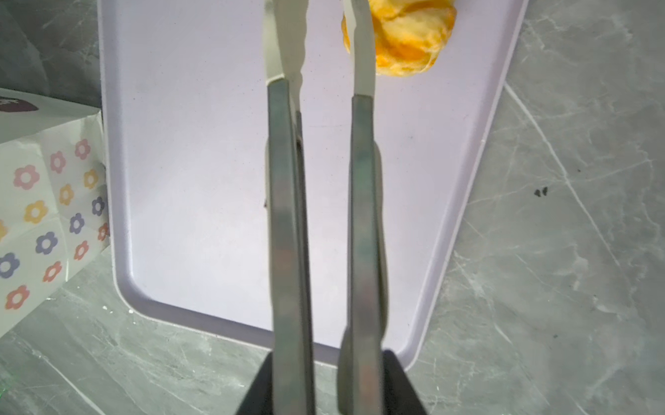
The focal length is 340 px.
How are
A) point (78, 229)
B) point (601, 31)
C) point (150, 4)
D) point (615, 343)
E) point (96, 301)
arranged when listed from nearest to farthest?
1. point (601, 31)
2. point (150, 4)
3. point (78, 229)
4. point (615, 343)
5. point (96, 301)

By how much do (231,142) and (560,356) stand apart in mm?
308

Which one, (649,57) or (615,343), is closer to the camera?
(649,57)

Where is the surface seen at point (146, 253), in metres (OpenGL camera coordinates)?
(-0.164, -0.037, -0.298)

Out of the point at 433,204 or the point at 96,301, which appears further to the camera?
the point at 96,301

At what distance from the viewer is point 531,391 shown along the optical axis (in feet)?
0.99

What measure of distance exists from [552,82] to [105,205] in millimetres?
342

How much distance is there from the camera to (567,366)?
28.9 centimetres

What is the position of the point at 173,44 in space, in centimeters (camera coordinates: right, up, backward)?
(-11.2, 10.9, -22.8)

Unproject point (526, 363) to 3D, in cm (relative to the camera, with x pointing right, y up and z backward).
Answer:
(16.2, -12.1, -29.3)

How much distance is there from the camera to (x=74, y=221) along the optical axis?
9.50 inches

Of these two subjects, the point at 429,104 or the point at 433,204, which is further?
the point at 433,204

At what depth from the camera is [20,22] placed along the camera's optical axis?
23.9cm

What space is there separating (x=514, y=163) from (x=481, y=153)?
28 mm

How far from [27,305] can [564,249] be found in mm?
372

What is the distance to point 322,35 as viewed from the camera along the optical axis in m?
0.21

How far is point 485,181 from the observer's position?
241mm

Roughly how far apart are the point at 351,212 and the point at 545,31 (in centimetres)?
20.2

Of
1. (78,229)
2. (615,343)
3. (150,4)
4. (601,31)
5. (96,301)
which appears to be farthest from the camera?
(96,301)

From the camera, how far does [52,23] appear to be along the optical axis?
0.24 meters

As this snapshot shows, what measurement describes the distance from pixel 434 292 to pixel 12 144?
0.29 m

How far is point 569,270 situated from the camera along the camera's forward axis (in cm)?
25.8

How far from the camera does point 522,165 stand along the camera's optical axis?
233 millimetres
